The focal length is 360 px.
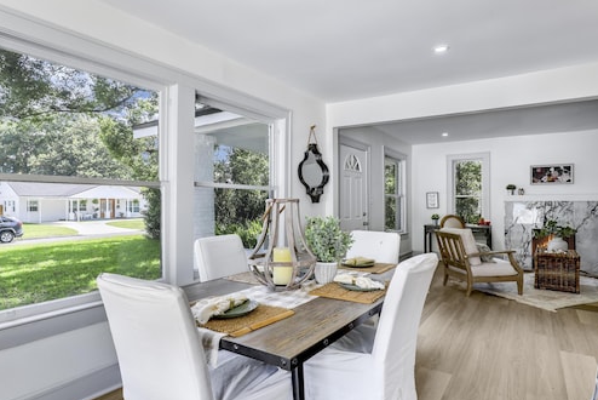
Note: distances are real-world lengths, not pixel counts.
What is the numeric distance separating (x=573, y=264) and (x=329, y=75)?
3935 mm

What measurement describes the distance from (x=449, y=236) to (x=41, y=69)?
4446mm

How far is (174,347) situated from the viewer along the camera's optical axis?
119 centimetres

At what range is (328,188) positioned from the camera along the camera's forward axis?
4475 millimetres

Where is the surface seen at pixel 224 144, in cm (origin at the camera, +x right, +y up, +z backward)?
(-67, 50, -327)

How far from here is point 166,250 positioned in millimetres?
2698

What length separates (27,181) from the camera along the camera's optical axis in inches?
79.4

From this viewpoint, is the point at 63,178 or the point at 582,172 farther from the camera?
the point at 582,172

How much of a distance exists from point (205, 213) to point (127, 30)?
1440 mm

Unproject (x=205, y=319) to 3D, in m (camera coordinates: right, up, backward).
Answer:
(-0.37, -0.47, -1.44)

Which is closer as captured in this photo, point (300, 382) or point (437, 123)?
point (300, 382)

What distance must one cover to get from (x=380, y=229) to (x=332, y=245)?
4.19 meters

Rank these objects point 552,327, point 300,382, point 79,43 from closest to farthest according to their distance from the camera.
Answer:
1. point 300,382
2. point 79,43
3. point 552,327

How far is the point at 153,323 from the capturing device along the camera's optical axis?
1.20 meters

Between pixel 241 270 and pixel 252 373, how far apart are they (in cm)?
119

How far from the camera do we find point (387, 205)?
6.64m

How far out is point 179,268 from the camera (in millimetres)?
2704

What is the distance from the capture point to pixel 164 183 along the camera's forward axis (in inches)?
105

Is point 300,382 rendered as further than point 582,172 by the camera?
No

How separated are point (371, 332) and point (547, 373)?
4.83 feet

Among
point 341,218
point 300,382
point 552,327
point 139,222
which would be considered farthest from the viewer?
point 341,218

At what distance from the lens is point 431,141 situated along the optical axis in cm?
695

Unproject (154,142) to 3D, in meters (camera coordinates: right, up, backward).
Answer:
(-1.06, 0.42, -2.67)
